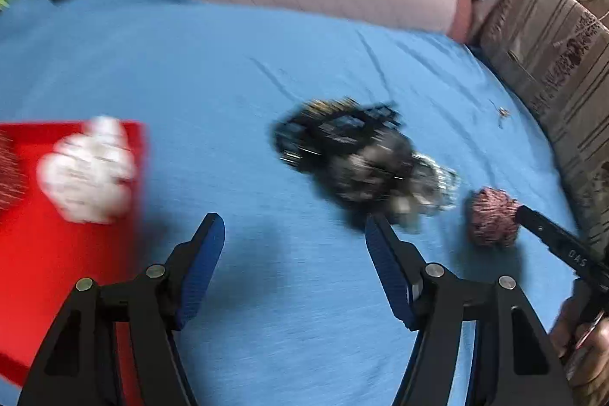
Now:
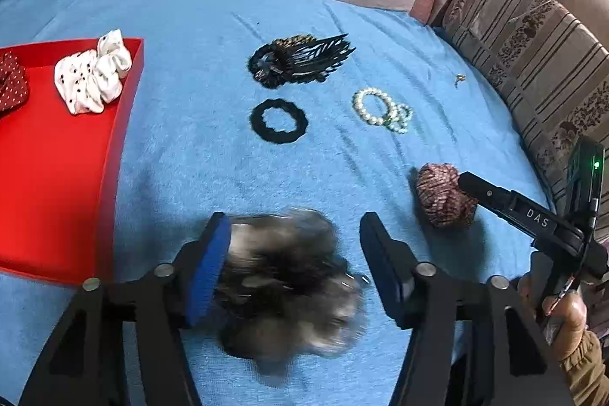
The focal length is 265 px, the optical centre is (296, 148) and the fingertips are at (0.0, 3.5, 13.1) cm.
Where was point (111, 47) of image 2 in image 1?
[103, 148]
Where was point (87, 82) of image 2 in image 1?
[82, 187]
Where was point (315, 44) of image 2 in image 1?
[357, 113]
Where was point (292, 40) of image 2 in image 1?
[326, 106]
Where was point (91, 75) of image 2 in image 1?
[85, 180]
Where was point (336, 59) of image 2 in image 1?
[379, 131]
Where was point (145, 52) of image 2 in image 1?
[151, 132]
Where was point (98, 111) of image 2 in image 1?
[99, 222]
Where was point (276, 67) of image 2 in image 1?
[310, 146]
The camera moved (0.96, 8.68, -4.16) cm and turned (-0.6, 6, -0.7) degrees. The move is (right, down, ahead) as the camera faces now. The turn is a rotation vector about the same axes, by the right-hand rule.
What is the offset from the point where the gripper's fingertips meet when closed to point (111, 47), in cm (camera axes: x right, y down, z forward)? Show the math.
Same point in image 1: (103, 148)
Lens distortion: too large to triangulate
Depth by eye: about 18.5 cm
Right of the camera: about -16.8 cm
Down from the camera: about -9.2 cm
Offset = (right, down, depth) - fingertips = (-16.8, -9.2, 18.5) - (0.0, 3.5, 13.1) = (-16.8, -12.7, 5.4) cm
Would the fingertips close on that exact spot? no
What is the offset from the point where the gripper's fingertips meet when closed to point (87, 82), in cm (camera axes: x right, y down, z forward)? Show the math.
Same point in image 1: (82, 187)
Lens distortion: too large to triangulate
Depth by eye: about 17.5 cm
Right of the camera: about -18.4 cm
Down from the camera: about -5.9 cm
Offset = (right, down, depth) - fingertips = (-18.4, -5.9, 17.5) - (0.0, 3.5, 13.1) = (-18.4, -9.4, 4.4) cm
Would the fingertips close on that exact spot? no
